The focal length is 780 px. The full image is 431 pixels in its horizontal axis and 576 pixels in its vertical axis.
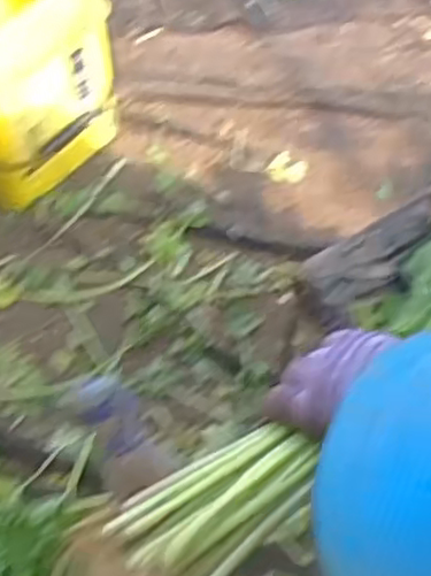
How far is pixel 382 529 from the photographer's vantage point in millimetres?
280

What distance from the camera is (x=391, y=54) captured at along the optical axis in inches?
48.97

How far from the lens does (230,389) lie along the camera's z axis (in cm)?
82.2

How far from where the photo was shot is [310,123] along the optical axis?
1.113m

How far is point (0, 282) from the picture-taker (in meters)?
0.926

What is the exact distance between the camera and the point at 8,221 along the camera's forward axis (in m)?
0.992

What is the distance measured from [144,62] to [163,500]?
34.45 inches

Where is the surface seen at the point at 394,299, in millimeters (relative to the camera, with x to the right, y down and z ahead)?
(142, 9, 632)

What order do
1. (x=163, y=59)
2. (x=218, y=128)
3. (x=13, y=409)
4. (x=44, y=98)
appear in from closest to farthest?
(x=13, y=409)
(x=44, y=98)
(x=218, y=128)
(x=163, y=59)

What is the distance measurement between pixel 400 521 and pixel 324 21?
1.154m

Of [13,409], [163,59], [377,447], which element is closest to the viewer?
[377,447]

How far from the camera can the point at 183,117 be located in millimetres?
1118

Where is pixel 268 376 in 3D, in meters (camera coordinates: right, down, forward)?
(0.055, 0.092, 0.828)

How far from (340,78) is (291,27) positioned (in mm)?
173

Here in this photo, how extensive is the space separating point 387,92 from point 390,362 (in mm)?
940

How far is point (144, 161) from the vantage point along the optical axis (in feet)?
3.465

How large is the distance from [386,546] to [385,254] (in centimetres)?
39.2

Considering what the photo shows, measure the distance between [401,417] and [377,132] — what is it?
2.889 ft

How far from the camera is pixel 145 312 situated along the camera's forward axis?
0.876m

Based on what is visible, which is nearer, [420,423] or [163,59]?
[420,423]

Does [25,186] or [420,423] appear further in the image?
[25,186]

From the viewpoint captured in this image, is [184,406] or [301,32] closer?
[184,406]

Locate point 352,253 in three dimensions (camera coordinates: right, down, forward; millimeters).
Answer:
(109, -28, 634)
